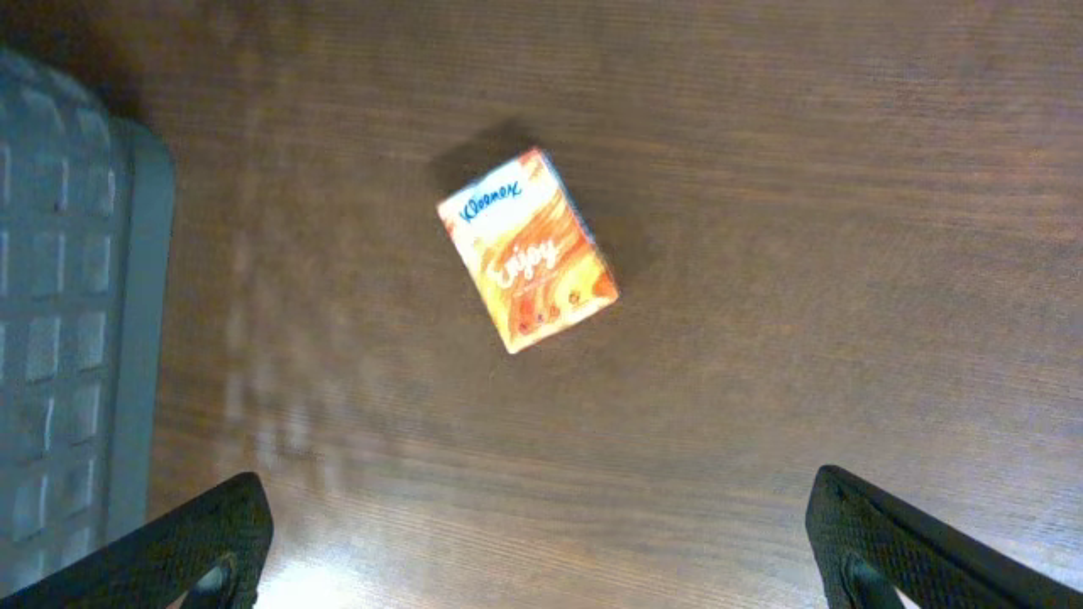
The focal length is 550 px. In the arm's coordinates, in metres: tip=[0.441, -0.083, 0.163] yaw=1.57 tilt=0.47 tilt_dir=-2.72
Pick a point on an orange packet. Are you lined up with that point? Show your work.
Orange packet: pixel (513, 222)
Going straight down, the gripper lands at: (614, 367)
Offset right in the picture ≈ -0.042 m
Offset up in the picture ≈ 0.065 m
Picture right, in the arm's axes = (cos(yaw), sin(yaw)) = (cos(1.57), sin(1.57)) = (0.001, 1.000)
Picture up, in the arm's axes = (-sin(yaw), cos(yaw)) = (-1.000, 0.001)
Move = offset right × picture right + offset up × picture up = -0.042 × (0.001, 1.000) + 0.065 × (-1.000, 0.001) = (-0.065, -0.042) m
New position = tip + move = (0.441, -0.083) + (-0.065, -0.042) = (0.376, -0.125) m
Length of the move = √((-0.065)² + (-0.042)²) = 0.077 m
Lined up (within 0.02 m)? 0.077 ≥ 0.02, so no
